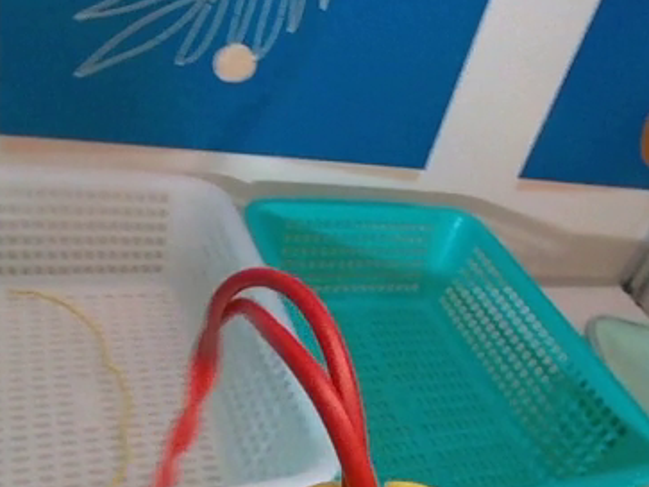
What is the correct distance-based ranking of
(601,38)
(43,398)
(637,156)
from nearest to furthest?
1. (43,398)
2. (601,38)
3. (637,156)

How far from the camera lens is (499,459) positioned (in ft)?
1.98

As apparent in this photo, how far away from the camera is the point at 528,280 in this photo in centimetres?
65.8

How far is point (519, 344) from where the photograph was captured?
25.63 inches

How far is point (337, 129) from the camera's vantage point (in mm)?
692

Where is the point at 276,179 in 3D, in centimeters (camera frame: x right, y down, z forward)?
(-4.7, -6.3, 70.4)

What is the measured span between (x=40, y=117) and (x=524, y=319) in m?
0.46

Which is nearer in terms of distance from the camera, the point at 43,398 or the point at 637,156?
the point at 43,398

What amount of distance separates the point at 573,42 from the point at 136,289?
499 millimetres

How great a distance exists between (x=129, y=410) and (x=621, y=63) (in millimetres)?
610

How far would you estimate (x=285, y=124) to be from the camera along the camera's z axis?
2.198 feet

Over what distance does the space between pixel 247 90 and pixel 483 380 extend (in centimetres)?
35.2

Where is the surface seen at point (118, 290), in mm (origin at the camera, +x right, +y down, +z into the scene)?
(-187, 44, 650)

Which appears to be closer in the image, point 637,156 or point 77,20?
point 77,20

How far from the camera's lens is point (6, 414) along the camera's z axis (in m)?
0.51

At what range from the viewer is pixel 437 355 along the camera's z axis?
2.291 feet

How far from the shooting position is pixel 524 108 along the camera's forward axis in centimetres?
74.8
